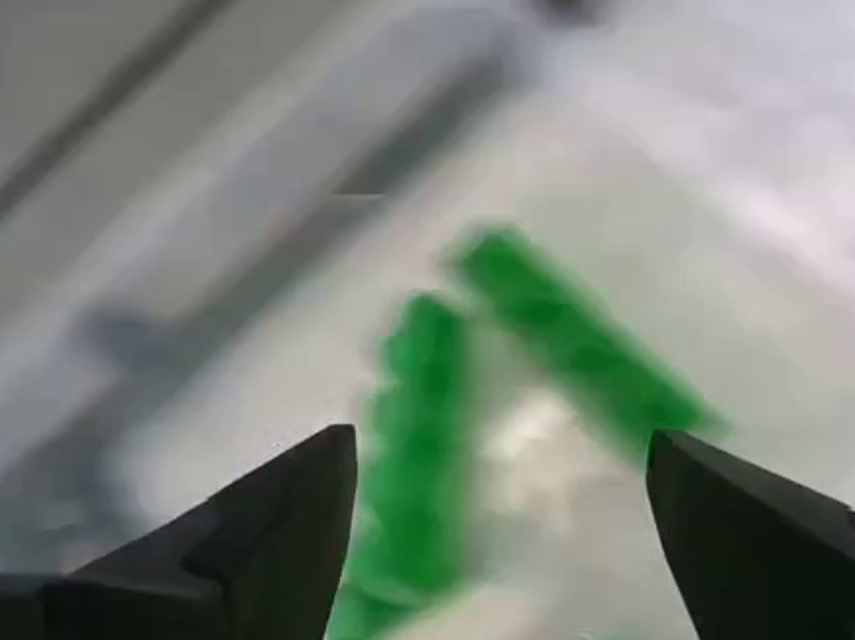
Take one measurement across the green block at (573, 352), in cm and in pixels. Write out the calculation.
Real size ≈ 3.6 cm
Endpoints: (552, 375), (606, 318)
Size in the image = √((606 − 552)² + (375 − 318)²) = 79 px
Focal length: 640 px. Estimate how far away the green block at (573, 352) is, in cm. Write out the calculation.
Depth = focal length × real size ÷ size in the image = 640 × 3.6 ÷ 79 = 29.2 cm
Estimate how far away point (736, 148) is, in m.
0.302
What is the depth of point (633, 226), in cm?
30.5
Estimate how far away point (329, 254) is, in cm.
34.1
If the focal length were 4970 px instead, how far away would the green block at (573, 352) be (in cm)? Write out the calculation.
Depth = focal length × real size ÷ size in the image = 4970 × 3.6 ÷ 79 = 226.5 cm
